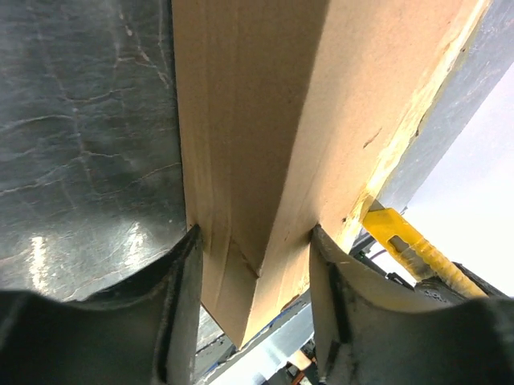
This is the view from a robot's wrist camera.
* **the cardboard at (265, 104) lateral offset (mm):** 3 to the right
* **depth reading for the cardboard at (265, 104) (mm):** 76
